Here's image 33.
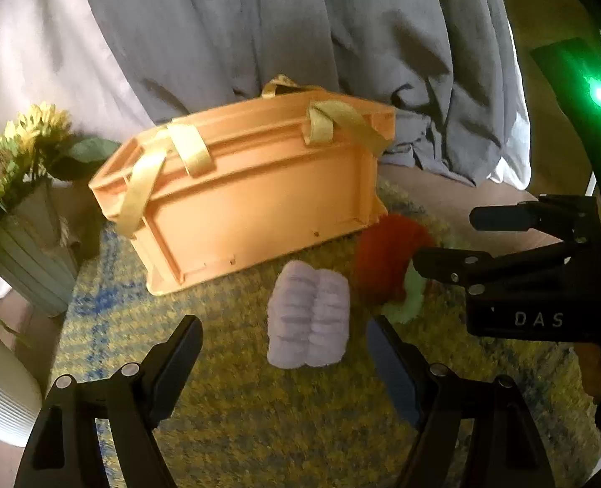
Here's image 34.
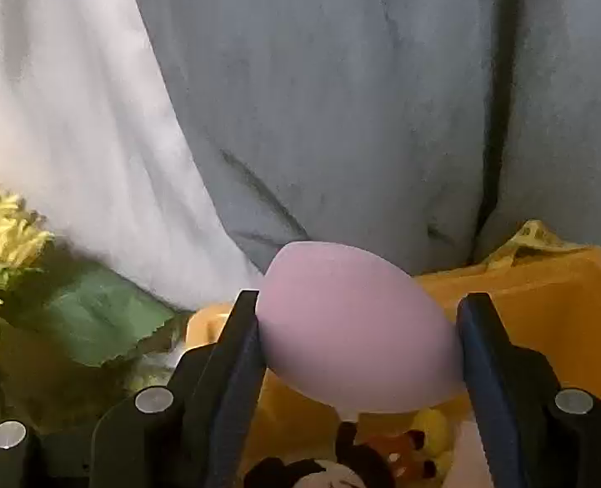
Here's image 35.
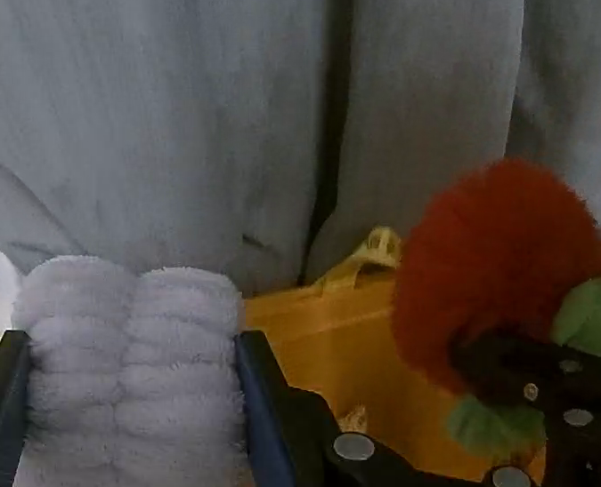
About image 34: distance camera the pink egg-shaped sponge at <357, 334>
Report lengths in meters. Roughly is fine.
0.11
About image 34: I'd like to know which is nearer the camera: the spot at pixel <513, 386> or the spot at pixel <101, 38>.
spot at pixel <513, 386>
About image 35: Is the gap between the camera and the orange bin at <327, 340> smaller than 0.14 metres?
no
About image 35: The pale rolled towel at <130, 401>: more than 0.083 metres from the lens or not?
yes
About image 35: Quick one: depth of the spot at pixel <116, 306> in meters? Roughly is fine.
0.12
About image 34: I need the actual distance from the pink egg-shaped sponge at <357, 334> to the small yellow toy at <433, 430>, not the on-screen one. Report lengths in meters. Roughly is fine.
0.27
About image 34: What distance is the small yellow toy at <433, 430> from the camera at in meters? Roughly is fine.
0.34
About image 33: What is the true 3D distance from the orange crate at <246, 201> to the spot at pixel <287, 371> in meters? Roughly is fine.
0.15
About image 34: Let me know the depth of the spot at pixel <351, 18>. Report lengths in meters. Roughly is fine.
0.24
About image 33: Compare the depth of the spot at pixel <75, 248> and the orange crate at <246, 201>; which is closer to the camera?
orange crate at <246, 201>
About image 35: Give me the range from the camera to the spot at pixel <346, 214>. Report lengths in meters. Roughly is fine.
0.29
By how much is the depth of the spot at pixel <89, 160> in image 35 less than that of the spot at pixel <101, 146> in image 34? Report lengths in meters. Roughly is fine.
0.10
